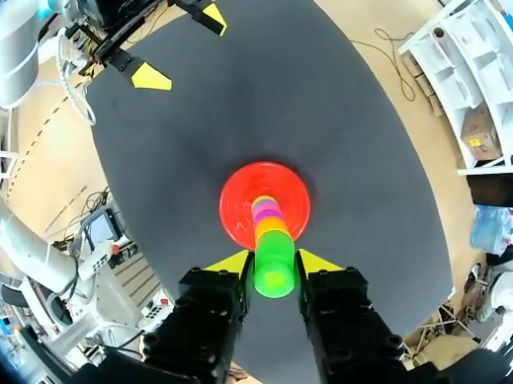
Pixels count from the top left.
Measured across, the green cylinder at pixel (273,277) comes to 0.022 m.
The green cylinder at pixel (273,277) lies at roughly 0.106 m from the camera.
